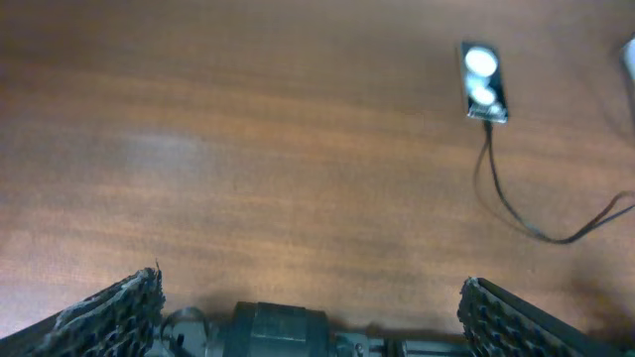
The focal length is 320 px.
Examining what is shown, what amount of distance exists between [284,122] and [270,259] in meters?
0.195

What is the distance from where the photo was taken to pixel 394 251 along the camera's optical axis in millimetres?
409

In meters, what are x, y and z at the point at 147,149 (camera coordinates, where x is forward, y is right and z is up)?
(0.421, -0.224, 0.039)

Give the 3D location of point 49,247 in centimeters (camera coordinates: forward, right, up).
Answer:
(35.8, -30.2, -7.7)

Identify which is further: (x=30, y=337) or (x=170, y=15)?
(x=170, y=15)

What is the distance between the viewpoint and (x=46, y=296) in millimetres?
339

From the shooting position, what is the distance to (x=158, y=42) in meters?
0.494

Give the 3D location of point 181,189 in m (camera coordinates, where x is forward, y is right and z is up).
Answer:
(0.405, -0.173, -0.014)

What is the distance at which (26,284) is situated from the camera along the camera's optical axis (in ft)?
1.119

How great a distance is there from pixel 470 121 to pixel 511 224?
0.170 metres

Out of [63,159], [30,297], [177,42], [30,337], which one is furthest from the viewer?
[177,42]

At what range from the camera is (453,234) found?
42.9cm

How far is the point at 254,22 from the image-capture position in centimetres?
53.7

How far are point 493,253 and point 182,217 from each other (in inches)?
15.89

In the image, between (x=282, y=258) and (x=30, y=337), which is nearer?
(x=30, y=337)

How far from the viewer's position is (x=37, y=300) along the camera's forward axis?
13.24 inches

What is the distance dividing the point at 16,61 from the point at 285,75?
14.78 inches

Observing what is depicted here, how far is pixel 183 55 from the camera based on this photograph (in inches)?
19.29

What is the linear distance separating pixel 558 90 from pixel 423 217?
0.379 m

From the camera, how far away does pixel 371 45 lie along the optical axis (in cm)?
55.1

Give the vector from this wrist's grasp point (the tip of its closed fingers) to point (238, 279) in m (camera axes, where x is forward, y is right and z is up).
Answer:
(0.276, -0.091, -0.082)

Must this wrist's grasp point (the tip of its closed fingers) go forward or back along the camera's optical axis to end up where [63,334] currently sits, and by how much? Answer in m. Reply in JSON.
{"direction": "back", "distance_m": 0.035}

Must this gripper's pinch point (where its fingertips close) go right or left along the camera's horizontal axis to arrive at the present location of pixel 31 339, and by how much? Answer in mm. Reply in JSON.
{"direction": "left", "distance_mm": 52}

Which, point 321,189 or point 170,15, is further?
point 170,15

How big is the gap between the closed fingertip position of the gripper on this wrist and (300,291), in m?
0.297

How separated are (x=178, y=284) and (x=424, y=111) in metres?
0.421

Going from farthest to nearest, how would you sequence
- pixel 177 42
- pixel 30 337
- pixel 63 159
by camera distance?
pixel 177 42 → pixel 63 159 → pixel 30 337
